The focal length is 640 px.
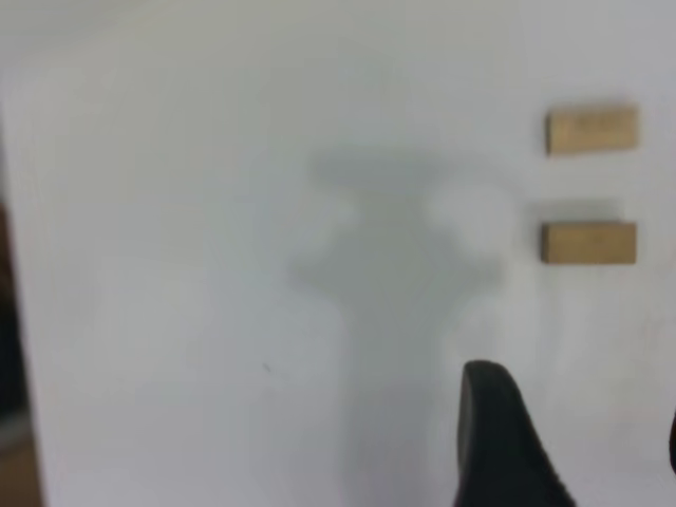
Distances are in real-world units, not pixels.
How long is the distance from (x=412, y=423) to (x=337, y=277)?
0.134 m

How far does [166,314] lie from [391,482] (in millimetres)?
236

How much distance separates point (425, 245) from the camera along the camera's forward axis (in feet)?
1.716

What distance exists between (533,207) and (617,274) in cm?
8.1

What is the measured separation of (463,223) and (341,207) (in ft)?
0.325

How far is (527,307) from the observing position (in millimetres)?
514

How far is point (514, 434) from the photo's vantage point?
98mm

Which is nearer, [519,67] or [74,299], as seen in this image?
[519,67]

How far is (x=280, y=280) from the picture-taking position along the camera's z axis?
54.1 cm

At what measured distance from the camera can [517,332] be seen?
0.516 meters

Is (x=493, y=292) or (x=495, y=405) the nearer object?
(x=495, y=405)

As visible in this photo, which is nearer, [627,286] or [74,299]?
[627,286]

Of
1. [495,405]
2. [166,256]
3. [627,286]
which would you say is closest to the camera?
[495,405]

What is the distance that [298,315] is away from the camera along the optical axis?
541 mm

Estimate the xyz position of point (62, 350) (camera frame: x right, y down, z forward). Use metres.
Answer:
(-0.247, 0.078, 0.572)

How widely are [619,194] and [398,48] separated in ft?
0.678

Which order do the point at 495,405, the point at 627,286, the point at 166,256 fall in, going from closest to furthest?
the point at 495,405
the point at 627,286
the point at 166,256

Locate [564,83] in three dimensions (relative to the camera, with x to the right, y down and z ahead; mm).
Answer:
(169, -136, 501)

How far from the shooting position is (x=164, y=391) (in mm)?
560

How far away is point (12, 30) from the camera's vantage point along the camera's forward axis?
56.4 centimetres

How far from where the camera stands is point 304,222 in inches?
21.10

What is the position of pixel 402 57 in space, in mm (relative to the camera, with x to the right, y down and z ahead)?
(46, -163, 519)

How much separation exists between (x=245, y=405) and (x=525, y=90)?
13.50 inches
